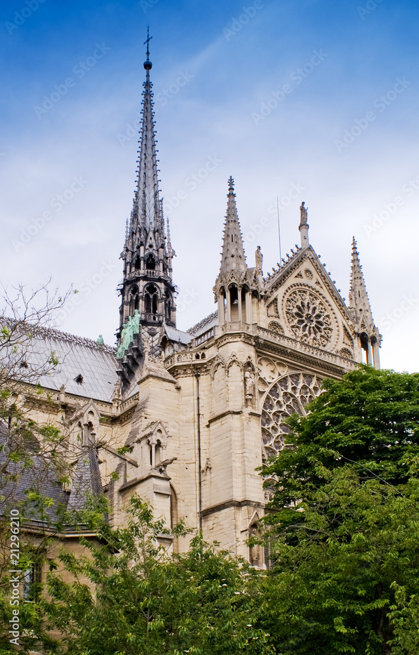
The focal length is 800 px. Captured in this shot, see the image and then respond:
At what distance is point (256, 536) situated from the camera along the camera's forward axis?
22406mm

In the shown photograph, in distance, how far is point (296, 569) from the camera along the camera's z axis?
18734 millimetres

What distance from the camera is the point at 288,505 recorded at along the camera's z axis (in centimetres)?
2622

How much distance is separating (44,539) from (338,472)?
27.9 feet

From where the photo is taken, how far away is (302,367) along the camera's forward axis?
35.5 metres

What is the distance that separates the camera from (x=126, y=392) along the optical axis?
42.0m

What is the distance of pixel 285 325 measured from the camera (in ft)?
117

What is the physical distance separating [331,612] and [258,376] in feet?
51.5

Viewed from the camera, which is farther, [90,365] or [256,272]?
[90,365]

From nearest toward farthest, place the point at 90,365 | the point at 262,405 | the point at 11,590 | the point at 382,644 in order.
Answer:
the point at 11,590 → the point at 382,644 → the point at 262,405 → the point at 90,365

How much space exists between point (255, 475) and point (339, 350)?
10443 millimetres

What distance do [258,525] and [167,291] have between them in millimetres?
25030

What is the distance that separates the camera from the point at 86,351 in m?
45.6

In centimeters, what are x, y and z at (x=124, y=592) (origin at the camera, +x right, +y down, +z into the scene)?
(-172, 537, 1617)

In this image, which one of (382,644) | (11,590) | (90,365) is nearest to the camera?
(11,590)

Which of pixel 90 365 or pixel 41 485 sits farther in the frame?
pixel 90 365

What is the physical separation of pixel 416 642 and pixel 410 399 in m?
10.5

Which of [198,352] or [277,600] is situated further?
[198,352]

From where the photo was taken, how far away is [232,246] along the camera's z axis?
115 ft

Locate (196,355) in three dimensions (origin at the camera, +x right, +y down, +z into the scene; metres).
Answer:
(-0.57, 1.18, 33.78)

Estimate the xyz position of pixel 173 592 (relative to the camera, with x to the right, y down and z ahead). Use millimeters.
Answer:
(-727, 5296, 15938)

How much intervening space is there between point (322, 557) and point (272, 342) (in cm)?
1639

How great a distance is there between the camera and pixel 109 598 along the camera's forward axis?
615 inches
